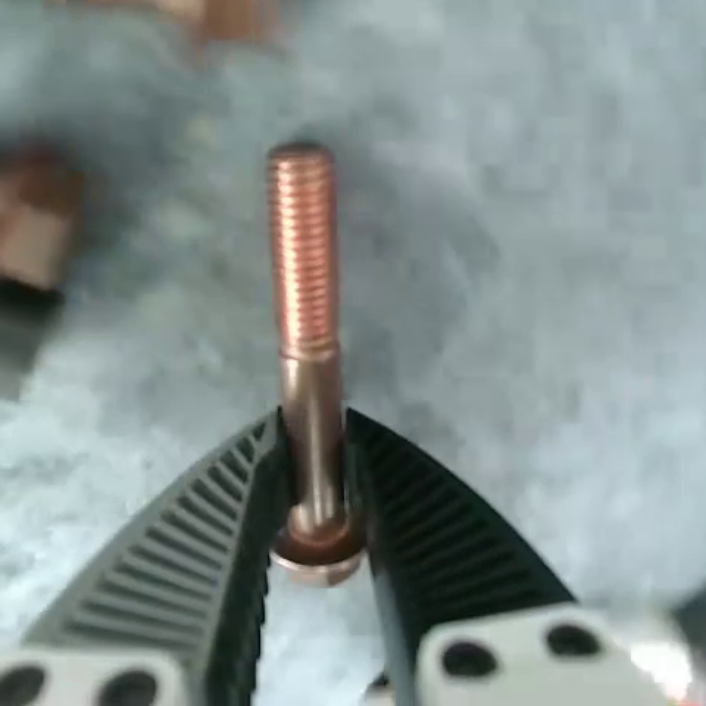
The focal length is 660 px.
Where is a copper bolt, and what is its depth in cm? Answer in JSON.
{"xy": [303, 250], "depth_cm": 10.1}
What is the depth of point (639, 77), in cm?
9.5
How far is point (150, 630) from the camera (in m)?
0.081
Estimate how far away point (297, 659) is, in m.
0.186
